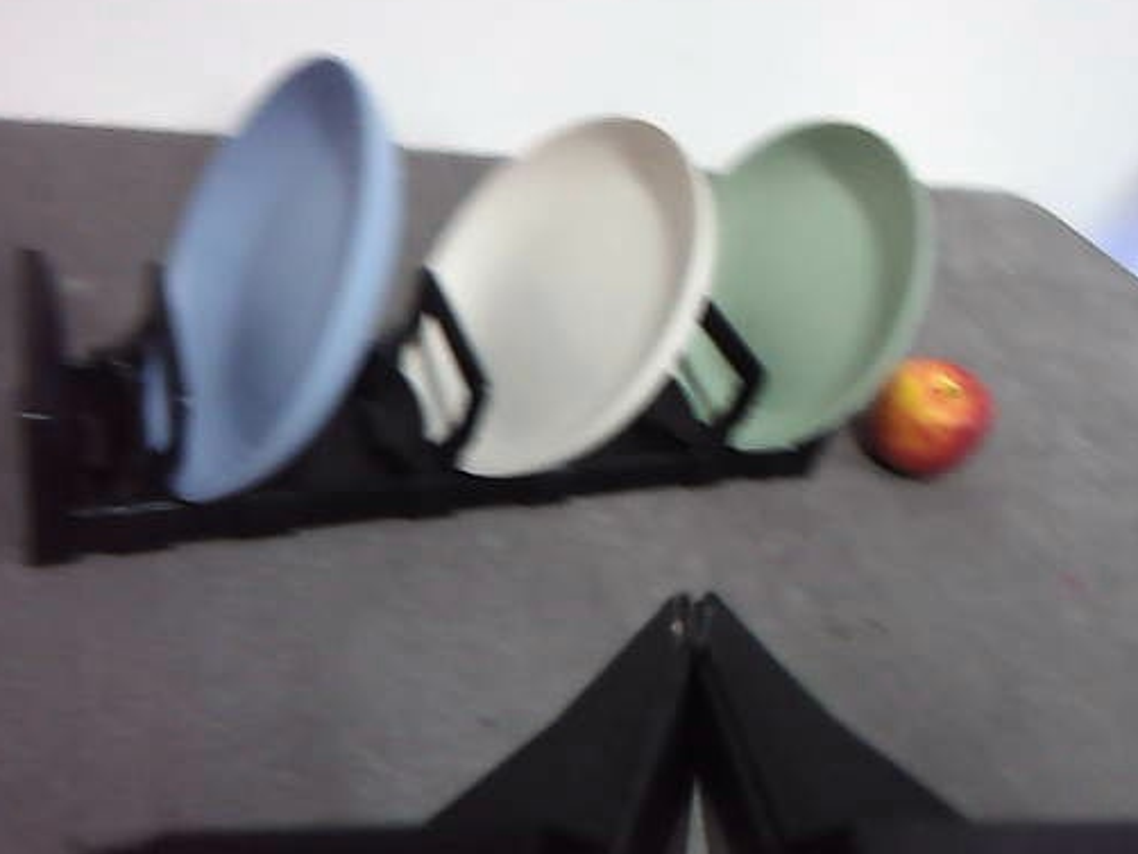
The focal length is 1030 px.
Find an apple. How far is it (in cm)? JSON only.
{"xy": [926, 415], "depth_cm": 61.9}
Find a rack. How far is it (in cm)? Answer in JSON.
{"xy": [87, 488], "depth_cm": 43.1}
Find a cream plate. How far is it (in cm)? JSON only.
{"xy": [570, 291], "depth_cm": 54.0}
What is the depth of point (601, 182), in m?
0.550
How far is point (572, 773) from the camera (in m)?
0.086
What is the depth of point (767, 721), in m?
0.095
